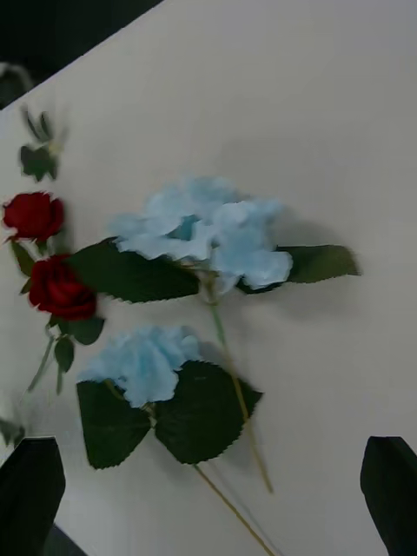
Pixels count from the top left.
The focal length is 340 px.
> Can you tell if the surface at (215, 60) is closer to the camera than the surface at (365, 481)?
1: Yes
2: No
2
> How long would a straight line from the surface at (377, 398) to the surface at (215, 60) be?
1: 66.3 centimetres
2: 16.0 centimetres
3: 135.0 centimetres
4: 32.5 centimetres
4
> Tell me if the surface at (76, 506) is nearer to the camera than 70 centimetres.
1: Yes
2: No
1
